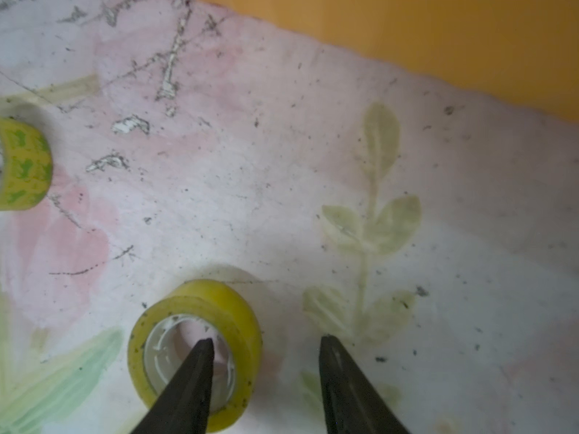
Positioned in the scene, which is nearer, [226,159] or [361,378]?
[361,378]

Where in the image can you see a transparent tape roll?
(216, 298)

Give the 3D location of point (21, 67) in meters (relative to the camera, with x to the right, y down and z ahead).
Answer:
(-0.126, -0.066, 0.101)

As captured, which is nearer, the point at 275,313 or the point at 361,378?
the point at 361,378

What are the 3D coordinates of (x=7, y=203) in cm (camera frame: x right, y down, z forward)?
(-12.1, -0.5, 9.2)

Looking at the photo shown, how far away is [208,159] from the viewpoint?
99mm

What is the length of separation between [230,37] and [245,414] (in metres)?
0.15

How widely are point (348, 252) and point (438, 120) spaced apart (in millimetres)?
55

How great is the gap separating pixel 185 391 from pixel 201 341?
0.02 metres

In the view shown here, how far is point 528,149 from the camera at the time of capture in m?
0.09

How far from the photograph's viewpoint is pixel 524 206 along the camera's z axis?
0.309 feet

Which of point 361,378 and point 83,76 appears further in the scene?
point 83,76

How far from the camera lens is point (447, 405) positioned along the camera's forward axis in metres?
0.10

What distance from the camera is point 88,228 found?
0.10 meters

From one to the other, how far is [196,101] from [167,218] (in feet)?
0.16

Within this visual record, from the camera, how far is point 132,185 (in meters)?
0.10

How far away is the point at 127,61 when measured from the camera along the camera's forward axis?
0.10 metres

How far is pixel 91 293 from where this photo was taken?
0.344 feet
